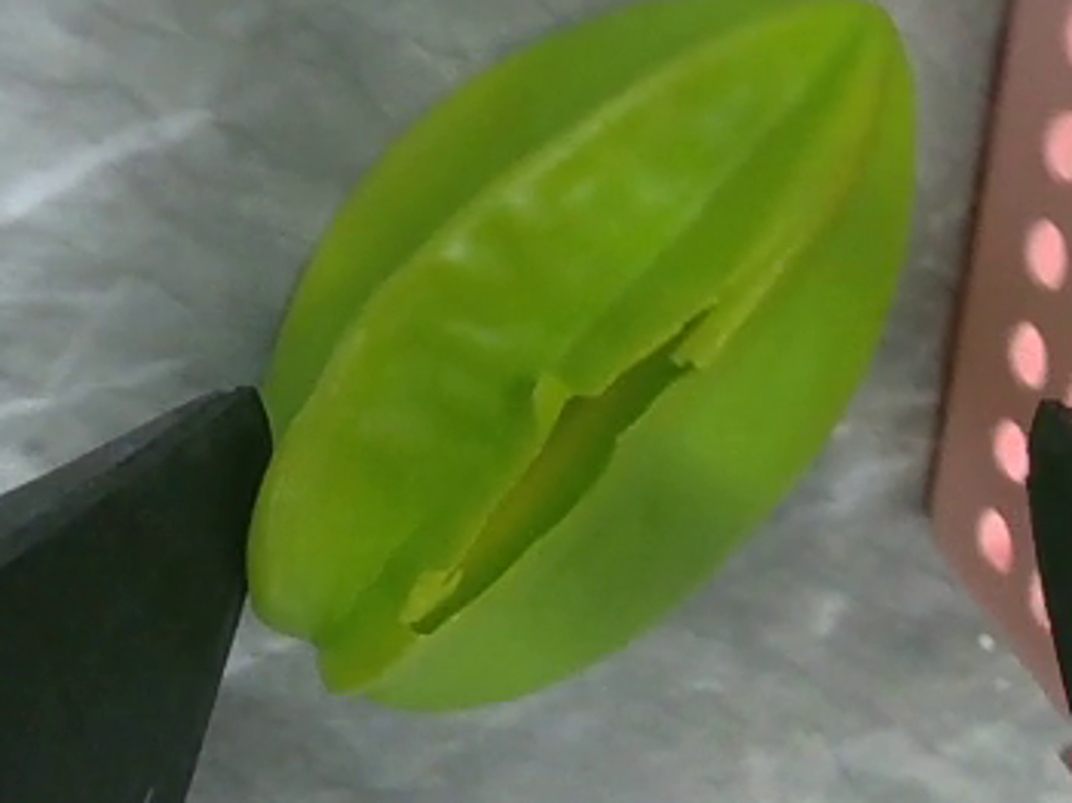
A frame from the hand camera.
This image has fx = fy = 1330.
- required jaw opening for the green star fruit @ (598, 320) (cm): 6.5
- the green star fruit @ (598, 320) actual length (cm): 9.2
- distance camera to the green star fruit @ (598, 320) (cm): 13.5
